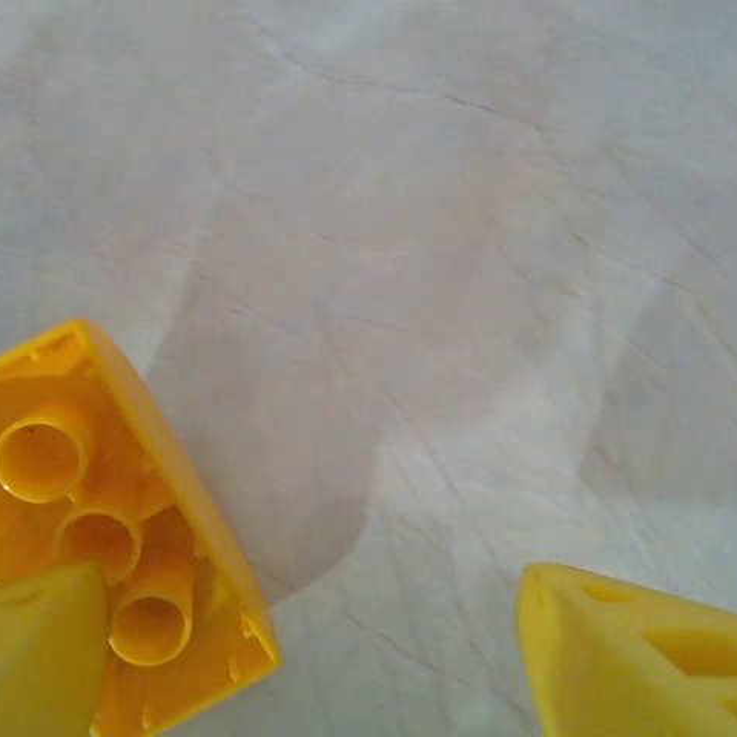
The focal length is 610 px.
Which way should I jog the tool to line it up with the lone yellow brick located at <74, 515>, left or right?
Left, I think.
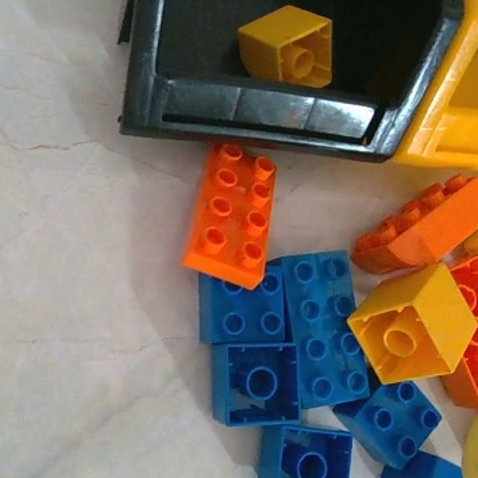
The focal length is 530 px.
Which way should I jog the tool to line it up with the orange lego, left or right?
Right, I think.
